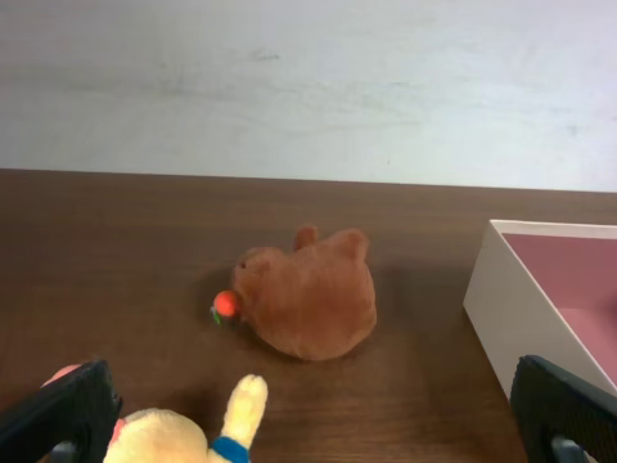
(1) To shift a digital zoom from framing the brown plush toy at 301,297 to framing the yellow plush toy at 158,437, which horizontal direction must the view pan in the image, left or right?
Solution: left
(2) After turning the image a quarter turn clockwise, would the yellow plush toy at 158,437 sit below or above the brown plush toy at 301,297?
Solution: above
(3) If a loop walks image rows from top to bottom, which of the brown plush toy at 301,297 or the yellow plush toy at 158,437 does it hit first?
Solution: the brown plush toy
